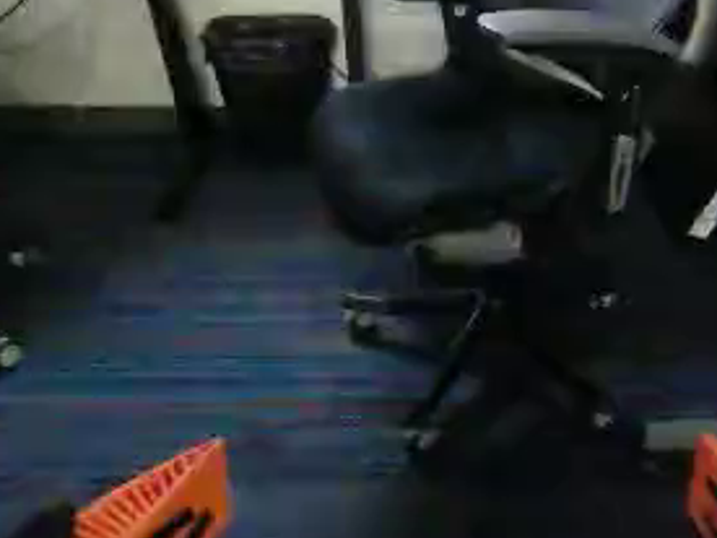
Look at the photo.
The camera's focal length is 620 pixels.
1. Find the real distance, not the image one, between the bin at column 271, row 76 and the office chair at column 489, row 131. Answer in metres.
1.1 meters
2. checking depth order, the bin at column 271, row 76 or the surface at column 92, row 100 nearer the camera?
the bin at column 271, row 76
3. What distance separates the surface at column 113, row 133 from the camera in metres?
2.3 meters
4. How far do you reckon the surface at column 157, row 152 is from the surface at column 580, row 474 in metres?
1.7 meters
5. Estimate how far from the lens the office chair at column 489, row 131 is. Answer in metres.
1.0 meters
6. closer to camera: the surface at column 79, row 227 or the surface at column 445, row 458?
the surface at column 445, row 458
